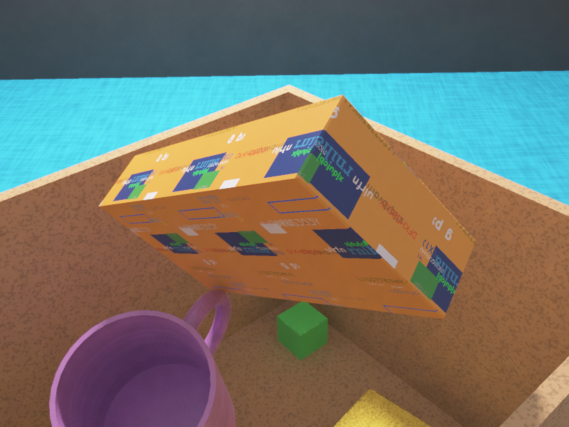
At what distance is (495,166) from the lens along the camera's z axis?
802 millimetres

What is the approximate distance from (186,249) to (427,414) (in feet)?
0.86

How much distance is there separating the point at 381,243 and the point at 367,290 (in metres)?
0.04

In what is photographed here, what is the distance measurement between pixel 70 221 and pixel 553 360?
1.046 ft

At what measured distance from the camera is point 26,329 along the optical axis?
1.340 feet

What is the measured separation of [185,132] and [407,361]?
25.6cm

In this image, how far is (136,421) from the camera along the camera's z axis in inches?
15.29

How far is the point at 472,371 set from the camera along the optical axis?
1.448ft

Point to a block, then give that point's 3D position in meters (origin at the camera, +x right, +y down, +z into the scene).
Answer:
[302,329], at (0.016, 0.099, 0.521)

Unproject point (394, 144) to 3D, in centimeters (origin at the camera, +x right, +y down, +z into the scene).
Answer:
(7.4, -4.7, 41.1)

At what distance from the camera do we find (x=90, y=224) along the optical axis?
40.7 centimetres

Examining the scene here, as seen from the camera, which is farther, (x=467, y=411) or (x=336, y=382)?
(x=336, y=382)

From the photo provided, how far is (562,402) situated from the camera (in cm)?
23.5

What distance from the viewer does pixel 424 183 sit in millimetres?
404

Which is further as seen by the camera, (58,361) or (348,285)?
(58,361)

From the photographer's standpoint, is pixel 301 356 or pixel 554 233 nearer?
pixel 554 233

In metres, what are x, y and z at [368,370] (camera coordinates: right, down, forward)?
(0.072, 0.135, 0.523)

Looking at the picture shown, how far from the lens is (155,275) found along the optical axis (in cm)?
46.5
